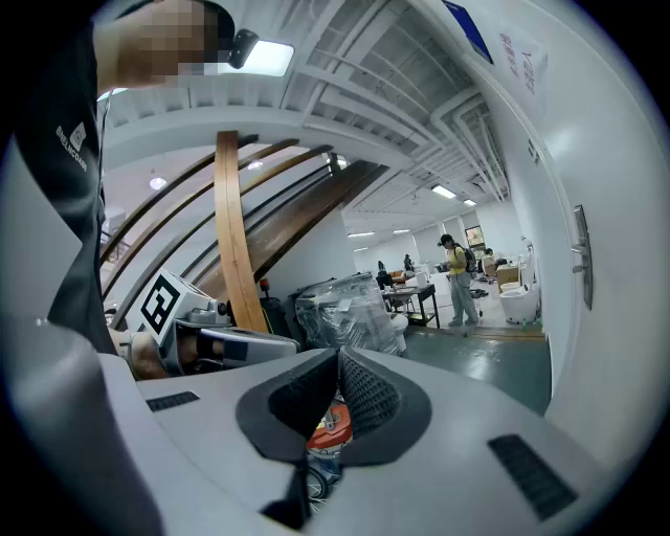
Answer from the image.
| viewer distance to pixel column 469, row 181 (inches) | 113 |
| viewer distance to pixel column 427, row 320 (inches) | 92 |
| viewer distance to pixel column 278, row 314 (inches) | 58 |
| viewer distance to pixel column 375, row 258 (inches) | 184 |
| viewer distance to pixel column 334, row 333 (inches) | 46 |
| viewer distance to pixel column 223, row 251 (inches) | 30 |
